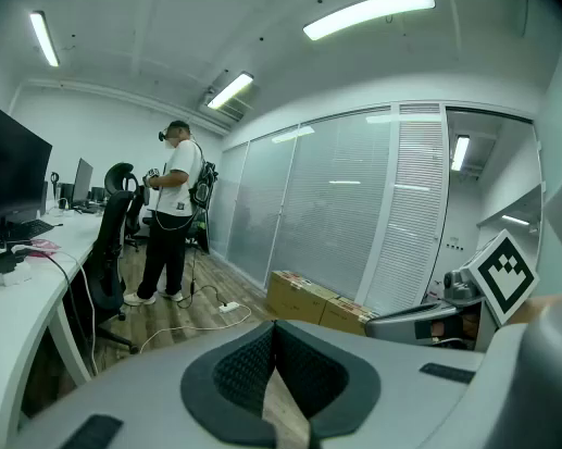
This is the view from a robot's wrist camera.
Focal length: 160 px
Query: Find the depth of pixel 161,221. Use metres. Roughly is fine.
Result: about 1.13 m
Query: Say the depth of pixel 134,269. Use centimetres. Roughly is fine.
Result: about 164 cm
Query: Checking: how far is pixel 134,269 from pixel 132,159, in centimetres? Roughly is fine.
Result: about 220 cm
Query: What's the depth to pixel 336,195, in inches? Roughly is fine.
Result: about 64 in
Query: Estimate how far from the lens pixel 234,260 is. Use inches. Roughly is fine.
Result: about 107 in
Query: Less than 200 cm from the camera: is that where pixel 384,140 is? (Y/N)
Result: Y
